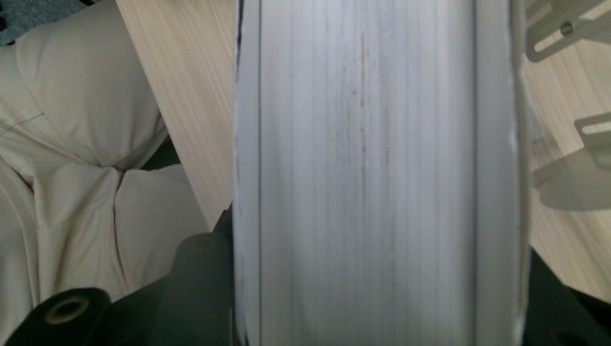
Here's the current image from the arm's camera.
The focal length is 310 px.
<question>Find the distance between the rack near [569, 33] and the point at [543, 219]. (Unit: meters) Just the number.</question>
<answer>0.152</answer>
<question>Not the pixel distance, the real one: how far is the point at [287, 231] from the point at [365, 188], in meters? Just the number.</question>
<answer>0.018</answer>
<question>How far is the point at [456, 126] from me, looking through this camera, in meters? Just the number.</question>
<answer>0.060</answer>
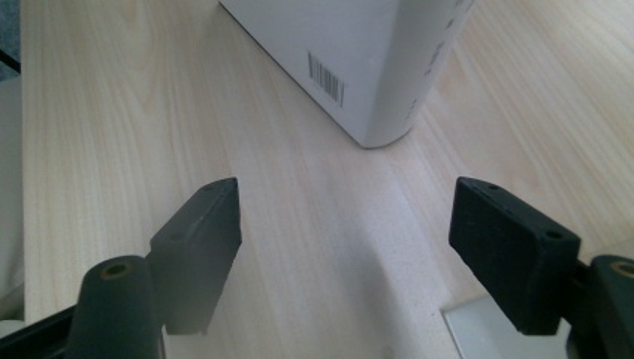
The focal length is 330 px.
<question>Find the distance between the point at [256, 280] and the book near [352, 68]. (Unit: meters) Just the number.</question>
<answer>0.106</answer>
<question>Not the pixel distance, the real one: how far is the point at [473, 258] from the point at [266, 304], in meters? Just the number.</question>
<answer>0.098</answer>
<question>How far is the book near [352, 68] from me, looking through this camera, in meters? Just the number.</question>
<answer>0.134</answer>
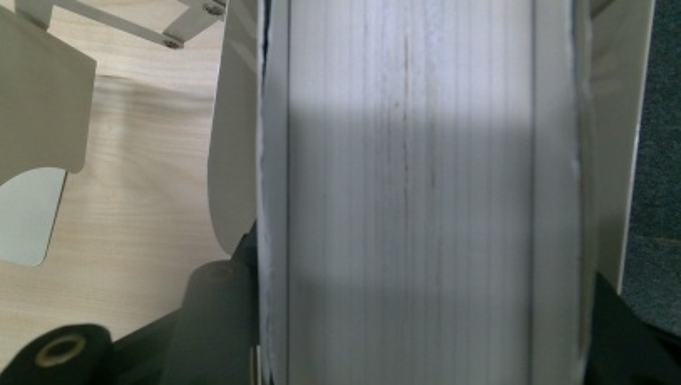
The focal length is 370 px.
<question>Find the distance between the wooden table near [138, 233] and the thick white book near [420, 181]. (Unit: meters) Just the number.</question>
<answer>0.251</answer>
<question>Not the pixel distance, the real one: how far is the pale metal expanding bookend near [37, 116] from the point at [112, 54], in meters? Just the number.</question>
<answer>0.083</answer>
<question>How far is the point at [112, 54] from me, looking through this camera, in meters? Just the number.</question>
<answer>0.259</answer>
